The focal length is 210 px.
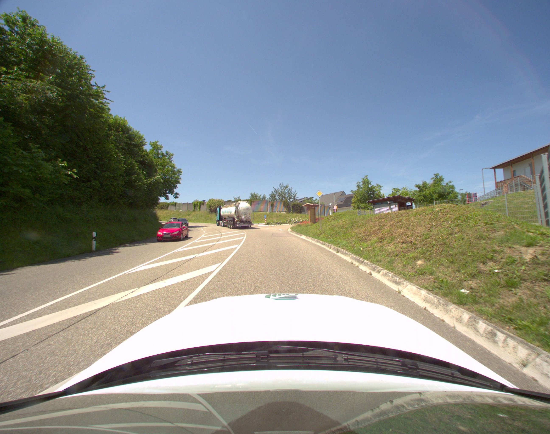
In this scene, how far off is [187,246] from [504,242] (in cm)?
1248

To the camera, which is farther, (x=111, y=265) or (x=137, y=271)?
(x=111, y=265)

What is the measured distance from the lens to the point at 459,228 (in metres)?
5.09

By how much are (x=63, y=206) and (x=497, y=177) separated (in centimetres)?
5469

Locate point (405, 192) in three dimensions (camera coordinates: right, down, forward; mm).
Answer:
(15050, -2752, 24495)

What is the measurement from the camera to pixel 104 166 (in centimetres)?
1603

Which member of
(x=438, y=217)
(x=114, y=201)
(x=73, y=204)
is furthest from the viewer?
(x=114, y=201)

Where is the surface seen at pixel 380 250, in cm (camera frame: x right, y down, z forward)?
(320, 109, 647)

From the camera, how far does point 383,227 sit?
847 cm

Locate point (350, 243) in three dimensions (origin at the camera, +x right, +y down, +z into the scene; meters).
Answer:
(3.09, 1.19, 8.83)

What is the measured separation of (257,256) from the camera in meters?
7.92

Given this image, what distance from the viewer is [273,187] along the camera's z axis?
58.9m

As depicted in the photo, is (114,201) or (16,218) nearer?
(16,218)

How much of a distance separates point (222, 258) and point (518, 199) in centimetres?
2277

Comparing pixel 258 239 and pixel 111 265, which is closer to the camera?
pixel 111 265

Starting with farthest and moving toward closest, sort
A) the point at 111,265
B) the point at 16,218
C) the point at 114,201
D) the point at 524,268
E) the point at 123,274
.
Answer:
the point at 114,201 → the point at 16,218 → the point at 111,265 → the point at 123,274 → the point at 524,268

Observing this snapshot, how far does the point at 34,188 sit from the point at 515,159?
5259cm

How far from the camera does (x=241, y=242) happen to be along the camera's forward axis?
1291 centimetres

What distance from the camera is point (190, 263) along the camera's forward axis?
7.16m

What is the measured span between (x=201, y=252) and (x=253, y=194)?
2191 inches

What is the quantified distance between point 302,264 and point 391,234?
3.33m

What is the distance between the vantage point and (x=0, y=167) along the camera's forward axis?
8597 millimetres

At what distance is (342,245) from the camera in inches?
346
